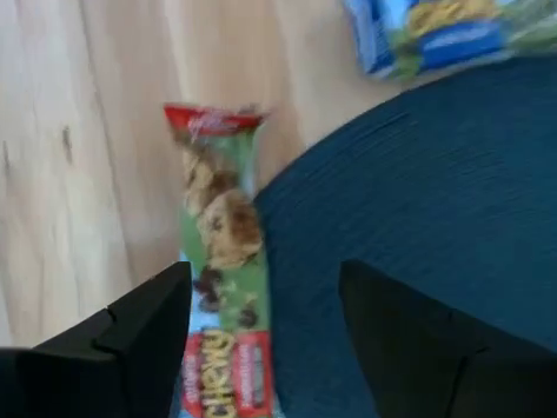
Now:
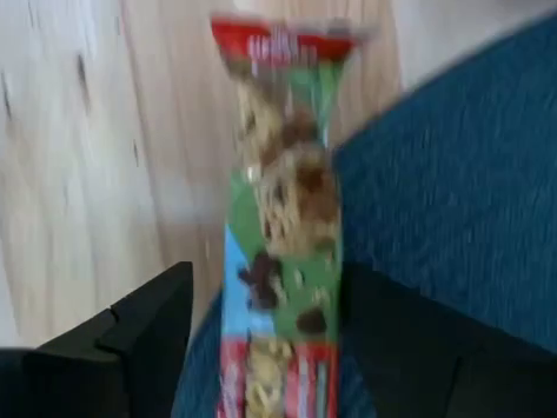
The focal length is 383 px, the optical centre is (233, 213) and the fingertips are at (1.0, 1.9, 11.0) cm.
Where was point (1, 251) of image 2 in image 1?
[1, 280]
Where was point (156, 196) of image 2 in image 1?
[124, 231]
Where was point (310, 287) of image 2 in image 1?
[243, 292]
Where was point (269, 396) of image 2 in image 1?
[219, 376]
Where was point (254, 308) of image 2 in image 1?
[205, 310]
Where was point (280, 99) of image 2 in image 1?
[212, 158]
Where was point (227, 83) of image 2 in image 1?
[175, 148]
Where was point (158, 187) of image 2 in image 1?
[126, 226]
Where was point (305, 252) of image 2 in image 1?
[238, 266]
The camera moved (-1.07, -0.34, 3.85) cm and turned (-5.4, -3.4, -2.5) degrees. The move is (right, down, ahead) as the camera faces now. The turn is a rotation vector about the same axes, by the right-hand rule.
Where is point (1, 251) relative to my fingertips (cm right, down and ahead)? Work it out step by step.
Match in image 1: (1, 280)
Lens distortion: small
Corrected for the turn = (1, 280) rotated by (5.4, 3.4, 2.5) degrees = (31, 232)
Disparity in x = 31 - 1 = 30 px
Pixels from centre = 31 - 233 = -202 px
Depth = (focal length * move right - pixels from centre * move ahead) / disparity = (383 * (-1.07) - (-202) * 3.85) / 30 = (-409.81 - (-777.7)) / 30 = 367.89 / 30 = 12.3 cm
Right of the camera = (x - centre x) * depth / focal length = (1 - 233) * 12.3 / 383 = -7.5 cm
Down from the camera = (y - centre y) * depth / focal length = (251 - 213) * 12.3 / 383 = 1.2 cm
From the fingertips = (right, down, depth) - fingertips = (-7.5, 1.2, 12.3) - (1.0, 1.9, 11.0) = (-8.5, -0.7, 1.3) cm
Between the fingers? no
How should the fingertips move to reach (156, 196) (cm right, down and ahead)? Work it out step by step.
Match in image 1: (124, 231)
Lens distortion: small
Corrected for the turn = (124, 231) rotated by (5.4, 3.4, 2.5) degrees = (148, 191)
Disparity in x = 148 - 156 = -8 px, too small to triangulate
Estimated depth ≈ 11.9 cm
Right of the camera = (x - centre x) * depth / focal length = (156 - 233) * 11.9 / 383 = -2.4 cm
Down from the camera = (y - centre y) * depth / focal length = (196 - 213) * 11.9 / 383 = -0.5 cm
From the fingertips = (right, down, depth) - fingertips = (-2.4, -0.5, 11.9) - (1.0, 1.9, 11.0) = (-3.4, -2.4, 0.9) cm
Between the fingers? no
